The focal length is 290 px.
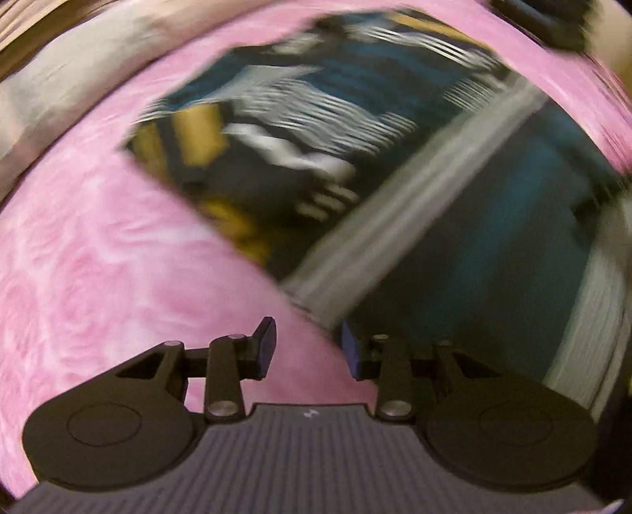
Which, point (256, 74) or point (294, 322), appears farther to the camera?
point (256, 74)

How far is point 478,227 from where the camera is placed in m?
0.20

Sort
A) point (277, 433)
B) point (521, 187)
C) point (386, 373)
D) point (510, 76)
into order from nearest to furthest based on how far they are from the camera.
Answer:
point (277, 433)
point (386, 373)
point (521, 187)
point (510, 76)

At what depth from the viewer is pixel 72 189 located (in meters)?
0.25

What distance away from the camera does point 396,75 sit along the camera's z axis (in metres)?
0.27

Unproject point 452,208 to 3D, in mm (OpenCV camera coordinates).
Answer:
(108, -37, 207)

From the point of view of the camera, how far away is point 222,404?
0.06 m

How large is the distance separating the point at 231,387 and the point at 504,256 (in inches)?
8.25

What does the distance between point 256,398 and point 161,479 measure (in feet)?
0.51

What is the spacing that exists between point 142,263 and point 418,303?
0.718 feet

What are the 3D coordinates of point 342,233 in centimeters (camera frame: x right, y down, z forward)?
(2.1, -1.7, 20.5)

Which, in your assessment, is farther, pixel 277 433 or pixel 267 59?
pixel 267 59

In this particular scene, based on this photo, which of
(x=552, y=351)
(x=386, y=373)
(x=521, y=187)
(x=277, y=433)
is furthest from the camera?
(x=521, y=187)

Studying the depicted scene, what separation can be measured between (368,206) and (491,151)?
14.6 centimetres

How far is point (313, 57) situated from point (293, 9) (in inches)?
8.90

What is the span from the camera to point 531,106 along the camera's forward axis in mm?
258

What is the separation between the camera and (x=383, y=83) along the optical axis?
0.864 ft

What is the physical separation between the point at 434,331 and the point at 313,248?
0.330 ft

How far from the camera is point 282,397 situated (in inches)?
7.11

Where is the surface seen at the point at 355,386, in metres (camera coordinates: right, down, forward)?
(0.029, 0.087, 0.182)

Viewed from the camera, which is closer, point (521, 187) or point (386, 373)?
point (386, 373)

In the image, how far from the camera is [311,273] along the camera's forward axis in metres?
0.20

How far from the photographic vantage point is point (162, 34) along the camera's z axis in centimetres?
30.7
